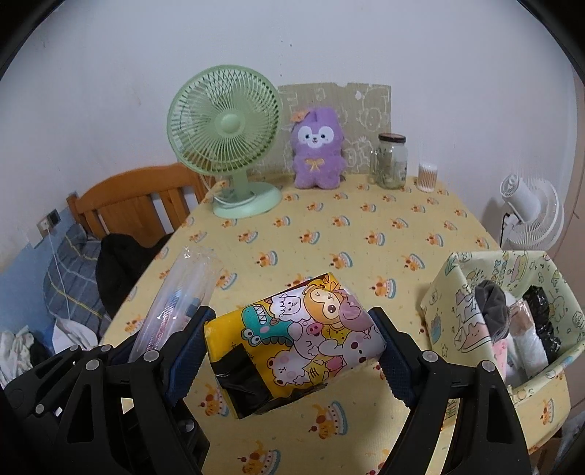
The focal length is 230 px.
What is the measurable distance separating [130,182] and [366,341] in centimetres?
93.3

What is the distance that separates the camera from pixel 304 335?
9.3cm

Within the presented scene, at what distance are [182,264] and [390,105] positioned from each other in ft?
2.12

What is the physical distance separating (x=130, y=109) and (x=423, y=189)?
97.9 centimetres

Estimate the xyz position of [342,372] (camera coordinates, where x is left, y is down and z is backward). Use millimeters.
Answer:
(-21, 49, -80)

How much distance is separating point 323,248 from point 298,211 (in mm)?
141

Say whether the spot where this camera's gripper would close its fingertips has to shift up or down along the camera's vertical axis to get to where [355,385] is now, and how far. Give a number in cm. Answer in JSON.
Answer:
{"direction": "down", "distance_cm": 9.8}

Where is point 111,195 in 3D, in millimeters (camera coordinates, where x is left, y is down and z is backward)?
(770, -239, -724)

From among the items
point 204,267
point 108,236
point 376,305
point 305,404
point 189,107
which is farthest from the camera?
point 108,236

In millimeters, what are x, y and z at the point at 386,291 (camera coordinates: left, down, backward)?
(-129, 55, -282)

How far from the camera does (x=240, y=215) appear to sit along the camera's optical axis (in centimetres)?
48.6

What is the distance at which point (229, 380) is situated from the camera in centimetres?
8.0

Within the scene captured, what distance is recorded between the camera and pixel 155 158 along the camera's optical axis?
0.65m

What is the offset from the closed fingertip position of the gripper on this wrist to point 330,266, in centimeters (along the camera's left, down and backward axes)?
(-5.9, -1.3, -20.5)

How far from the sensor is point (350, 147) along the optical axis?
58.6 cm

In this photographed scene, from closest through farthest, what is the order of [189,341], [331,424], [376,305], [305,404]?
[189,341]
[331,424]
[305,404]
[376,305]

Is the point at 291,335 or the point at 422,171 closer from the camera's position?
the point at 291,335

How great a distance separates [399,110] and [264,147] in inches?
16.33

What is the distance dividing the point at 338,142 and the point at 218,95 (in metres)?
0.32

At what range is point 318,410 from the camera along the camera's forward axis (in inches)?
6.91

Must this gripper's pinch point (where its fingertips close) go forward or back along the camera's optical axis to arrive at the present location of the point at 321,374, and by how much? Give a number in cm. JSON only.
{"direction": "back", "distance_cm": 4.9}

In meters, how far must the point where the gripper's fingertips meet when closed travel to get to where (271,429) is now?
0.14

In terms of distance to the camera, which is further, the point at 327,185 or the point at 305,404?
the point at 327,185

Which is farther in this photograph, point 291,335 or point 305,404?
point 305,404

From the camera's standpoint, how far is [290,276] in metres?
0.33

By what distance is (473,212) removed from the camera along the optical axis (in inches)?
24.82

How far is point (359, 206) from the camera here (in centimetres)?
47.1
